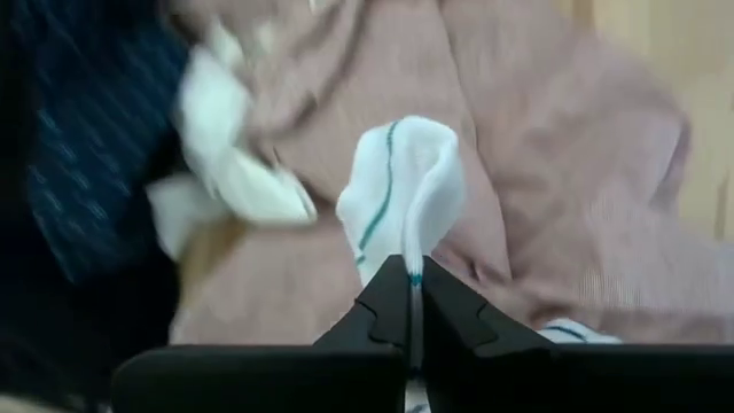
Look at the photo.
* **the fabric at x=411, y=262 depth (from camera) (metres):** 0.10
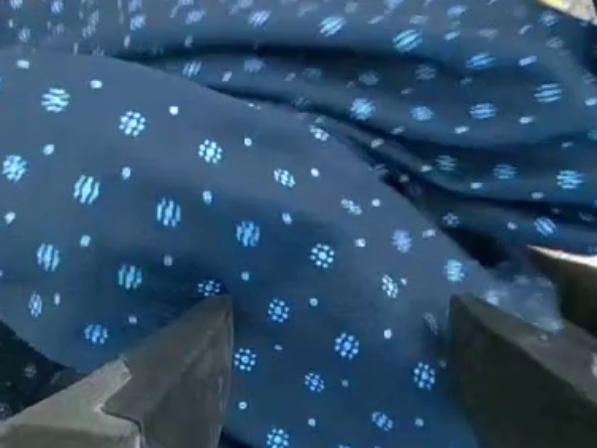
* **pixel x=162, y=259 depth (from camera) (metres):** 0.11
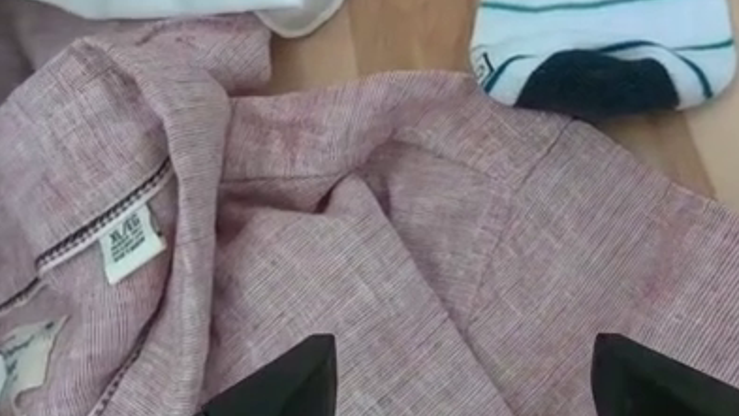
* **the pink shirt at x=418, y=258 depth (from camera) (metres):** 0.19
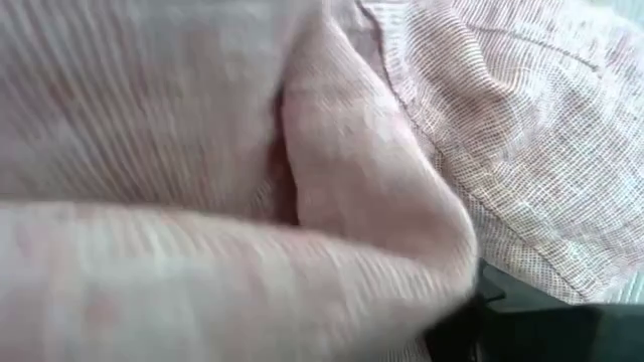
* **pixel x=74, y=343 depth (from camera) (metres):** 0.04
